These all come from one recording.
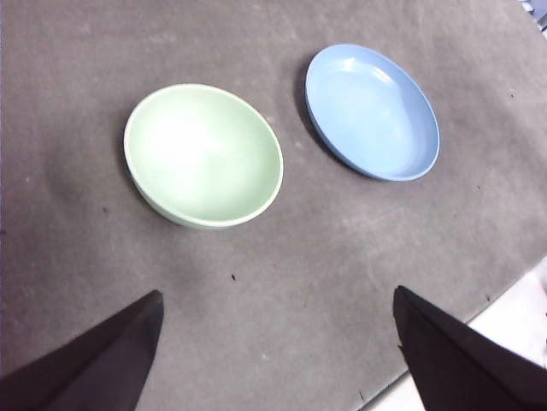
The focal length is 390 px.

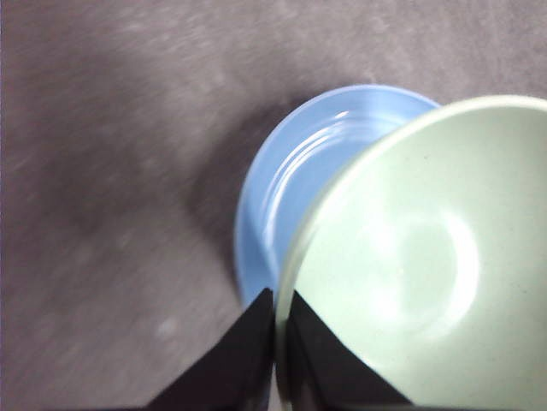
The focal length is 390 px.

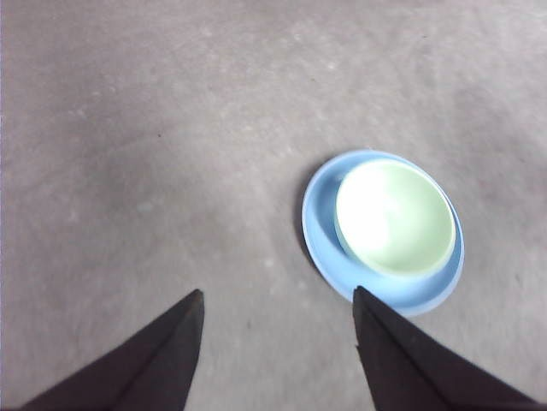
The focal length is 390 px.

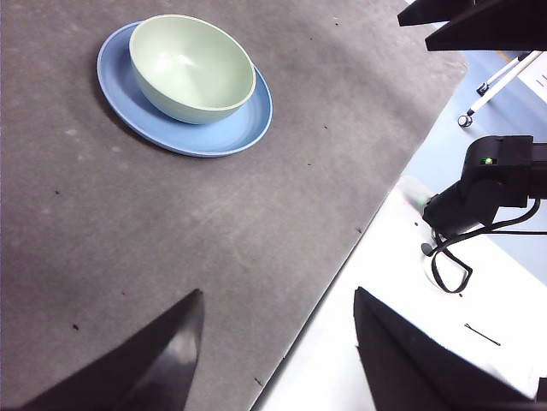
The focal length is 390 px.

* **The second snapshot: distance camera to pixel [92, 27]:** 229 millimeters.
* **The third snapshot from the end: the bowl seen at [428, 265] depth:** 162 millimeters.
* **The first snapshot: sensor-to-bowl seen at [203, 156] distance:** 381 millimeters.
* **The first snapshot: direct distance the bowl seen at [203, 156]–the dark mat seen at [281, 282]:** 145 millimeters.
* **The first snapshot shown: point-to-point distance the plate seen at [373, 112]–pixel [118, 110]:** 318 millimeters.
